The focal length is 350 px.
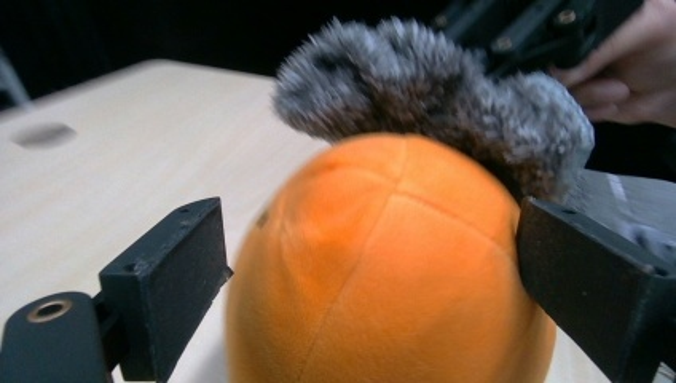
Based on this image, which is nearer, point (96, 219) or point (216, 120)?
point (96, 219)

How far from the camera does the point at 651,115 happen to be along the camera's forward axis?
7.72 inches

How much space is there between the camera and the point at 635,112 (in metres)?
0.20

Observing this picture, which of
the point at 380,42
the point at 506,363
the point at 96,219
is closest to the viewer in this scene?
the point at 506,363

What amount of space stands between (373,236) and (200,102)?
1.386 feet

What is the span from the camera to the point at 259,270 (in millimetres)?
92

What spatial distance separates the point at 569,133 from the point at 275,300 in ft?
0.36

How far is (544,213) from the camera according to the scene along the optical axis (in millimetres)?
82

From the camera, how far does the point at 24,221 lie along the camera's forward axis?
26.3cm

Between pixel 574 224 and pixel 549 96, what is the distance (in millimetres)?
63

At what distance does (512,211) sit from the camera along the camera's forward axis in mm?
98

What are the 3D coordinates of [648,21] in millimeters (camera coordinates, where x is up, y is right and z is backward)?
(76, 138, -154)

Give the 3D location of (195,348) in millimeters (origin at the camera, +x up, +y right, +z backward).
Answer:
(-86, -78, -188)

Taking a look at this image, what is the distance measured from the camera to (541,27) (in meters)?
0.13

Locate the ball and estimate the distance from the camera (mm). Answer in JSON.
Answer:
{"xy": [383, 270], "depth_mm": 80}

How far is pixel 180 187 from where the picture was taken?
0.30m

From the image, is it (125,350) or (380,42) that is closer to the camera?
(125,350)

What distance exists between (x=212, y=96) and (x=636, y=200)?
1701 mm
